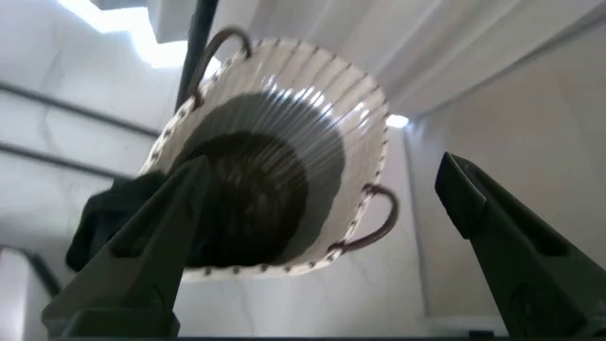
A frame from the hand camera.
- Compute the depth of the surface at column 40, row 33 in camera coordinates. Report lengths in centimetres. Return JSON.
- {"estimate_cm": 79.5}
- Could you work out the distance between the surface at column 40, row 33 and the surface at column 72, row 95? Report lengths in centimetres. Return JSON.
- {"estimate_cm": 19.2}
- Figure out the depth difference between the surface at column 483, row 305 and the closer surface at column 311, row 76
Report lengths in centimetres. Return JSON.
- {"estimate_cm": 31.3}
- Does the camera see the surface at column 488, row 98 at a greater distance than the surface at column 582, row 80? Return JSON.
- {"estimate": true}
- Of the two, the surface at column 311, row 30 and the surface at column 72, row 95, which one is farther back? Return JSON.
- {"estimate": "surface at column 311, row 30"}
